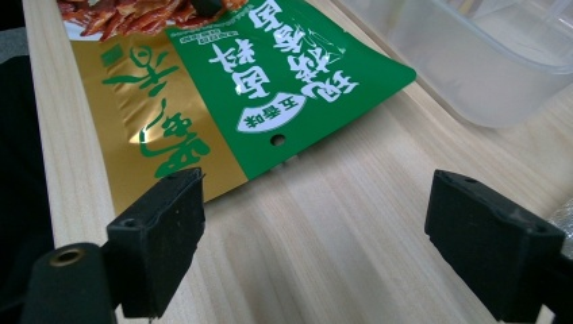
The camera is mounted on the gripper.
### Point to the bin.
(488, 61)

